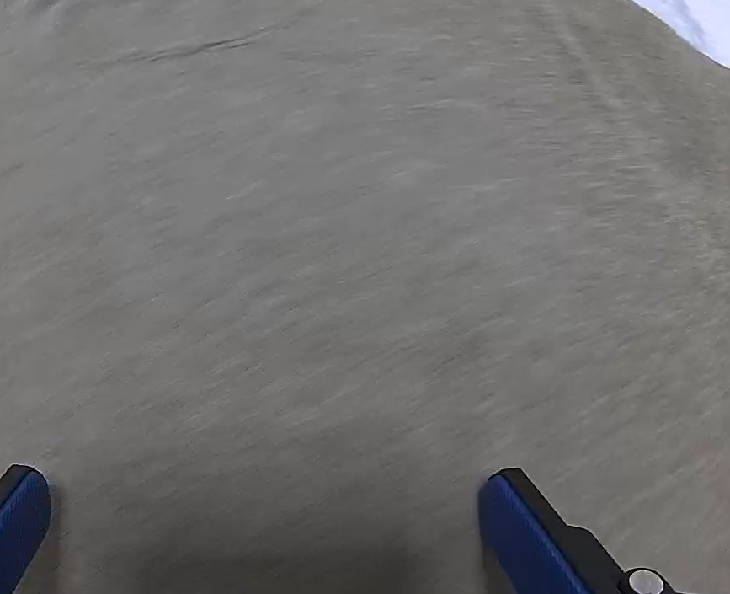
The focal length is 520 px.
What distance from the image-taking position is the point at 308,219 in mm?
140

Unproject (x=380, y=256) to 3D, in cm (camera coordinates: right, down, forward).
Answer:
(0.4, -1.1, 13.9)

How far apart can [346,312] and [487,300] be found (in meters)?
0.039

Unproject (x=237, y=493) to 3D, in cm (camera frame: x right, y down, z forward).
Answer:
(-2.8, 4.6, 11.2)

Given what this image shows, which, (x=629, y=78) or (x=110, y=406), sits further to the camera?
(x=629, y=78)

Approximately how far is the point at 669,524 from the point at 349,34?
7.28 inches

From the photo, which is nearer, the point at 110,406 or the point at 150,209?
the point at 110,406

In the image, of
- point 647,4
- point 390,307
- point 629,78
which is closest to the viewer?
point 390,307

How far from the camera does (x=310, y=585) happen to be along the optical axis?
0.106 metres

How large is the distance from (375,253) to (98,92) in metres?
0.107

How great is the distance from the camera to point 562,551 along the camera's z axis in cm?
8.0

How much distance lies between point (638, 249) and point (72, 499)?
177 millimetres

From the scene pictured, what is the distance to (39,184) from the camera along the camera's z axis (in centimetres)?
13.3

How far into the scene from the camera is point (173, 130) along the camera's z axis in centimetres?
14.6

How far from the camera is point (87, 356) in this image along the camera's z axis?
0.118 metres

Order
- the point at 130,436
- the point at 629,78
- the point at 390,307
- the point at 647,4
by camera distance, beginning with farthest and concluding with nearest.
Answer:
the point at 647,4 > the point at 629,78 > the point at 390,307 > the point at 130,436

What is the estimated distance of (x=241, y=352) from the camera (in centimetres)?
12.4

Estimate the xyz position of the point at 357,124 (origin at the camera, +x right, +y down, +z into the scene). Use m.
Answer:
(-0.001, -0.052, 0.153)

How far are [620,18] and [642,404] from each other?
6.53 inches

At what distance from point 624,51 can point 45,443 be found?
245 millimetres

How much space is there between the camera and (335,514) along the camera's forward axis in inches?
4.43

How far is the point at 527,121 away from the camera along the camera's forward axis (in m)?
0.161

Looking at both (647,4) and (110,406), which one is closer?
(110,406)
